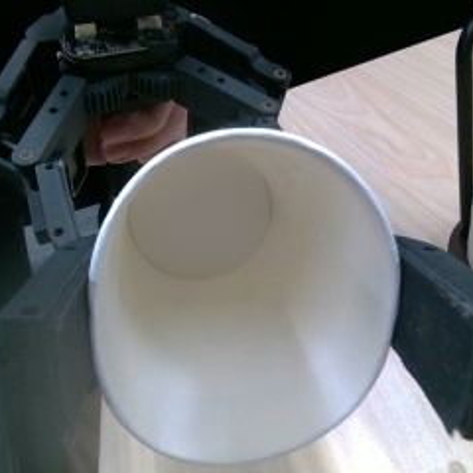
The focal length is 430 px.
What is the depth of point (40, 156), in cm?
14.5
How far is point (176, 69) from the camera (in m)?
0.179
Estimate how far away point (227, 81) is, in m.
0.178
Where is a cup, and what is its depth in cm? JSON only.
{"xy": [245, 269], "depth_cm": 16.1}
